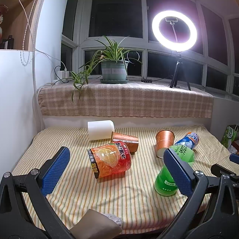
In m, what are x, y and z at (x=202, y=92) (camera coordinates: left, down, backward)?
(-0.473, -0.151, -0.505)

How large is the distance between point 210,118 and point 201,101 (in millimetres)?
123

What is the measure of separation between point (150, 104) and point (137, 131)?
130 mm

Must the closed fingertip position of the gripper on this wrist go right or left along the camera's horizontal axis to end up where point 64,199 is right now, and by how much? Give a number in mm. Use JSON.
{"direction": "left", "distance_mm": 117}

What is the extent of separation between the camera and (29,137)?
0.393 metres

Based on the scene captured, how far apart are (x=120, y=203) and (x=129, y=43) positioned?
1224 millimetres

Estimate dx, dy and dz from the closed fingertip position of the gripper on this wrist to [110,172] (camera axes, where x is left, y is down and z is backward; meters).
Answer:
(0.015, 0.089, -0.109)

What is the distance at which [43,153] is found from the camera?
1.039 ft

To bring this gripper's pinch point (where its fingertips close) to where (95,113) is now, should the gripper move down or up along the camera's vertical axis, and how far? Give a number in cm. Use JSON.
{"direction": "up", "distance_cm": 5.9}

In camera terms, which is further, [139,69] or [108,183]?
[139,69]

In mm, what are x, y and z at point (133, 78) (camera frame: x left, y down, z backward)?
(-147, -423, -1108)

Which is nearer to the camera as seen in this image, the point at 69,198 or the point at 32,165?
the point at 69,198

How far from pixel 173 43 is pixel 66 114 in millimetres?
639

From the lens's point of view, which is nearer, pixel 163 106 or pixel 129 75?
pixel 163 106

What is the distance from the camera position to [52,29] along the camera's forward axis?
16.31 inches

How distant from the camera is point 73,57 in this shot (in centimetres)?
94.2

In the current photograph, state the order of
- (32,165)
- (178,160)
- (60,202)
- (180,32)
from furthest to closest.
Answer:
(180,32), (32,165), (60,202), (178,160)

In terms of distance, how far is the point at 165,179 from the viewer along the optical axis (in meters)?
0.191

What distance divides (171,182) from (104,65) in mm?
528

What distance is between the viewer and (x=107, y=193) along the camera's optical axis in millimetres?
219

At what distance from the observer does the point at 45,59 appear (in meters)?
0.450

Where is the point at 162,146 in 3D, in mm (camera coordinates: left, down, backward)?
(-127, 81, -315)

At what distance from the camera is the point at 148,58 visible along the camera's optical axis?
41.58 inches

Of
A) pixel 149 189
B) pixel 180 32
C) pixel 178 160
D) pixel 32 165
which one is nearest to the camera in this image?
pixel 178 160

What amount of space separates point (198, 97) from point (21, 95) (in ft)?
2.653

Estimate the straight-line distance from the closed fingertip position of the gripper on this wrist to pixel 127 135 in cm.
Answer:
22.1

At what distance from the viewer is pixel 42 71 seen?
0.441 meters
